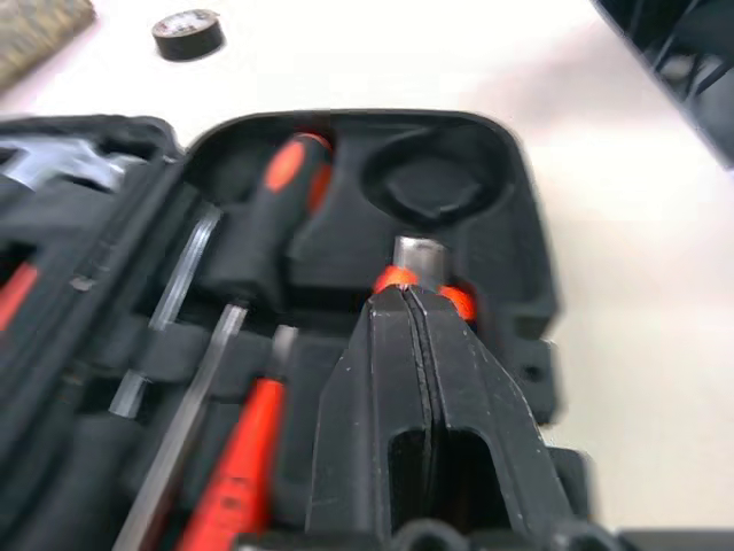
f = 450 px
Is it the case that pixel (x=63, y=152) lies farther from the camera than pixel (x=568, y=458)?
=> Yes
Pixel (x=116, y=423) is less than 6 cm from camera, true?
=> No
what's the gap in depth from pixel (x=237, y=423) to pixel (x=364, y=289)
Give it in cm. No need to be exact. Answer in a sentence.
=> The gap is 3 cm.
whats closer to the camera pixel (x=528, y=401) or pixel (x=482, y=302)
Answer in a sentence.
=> That would be pixel (x=528, y=401).
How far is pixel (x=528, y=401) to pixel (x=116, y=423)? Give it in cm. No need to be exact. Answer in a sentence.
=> I get 10 cm.
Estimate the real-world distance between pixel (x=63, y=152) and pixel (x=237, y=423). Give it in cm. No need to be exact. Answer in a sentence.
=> The distance is about 17 cm.
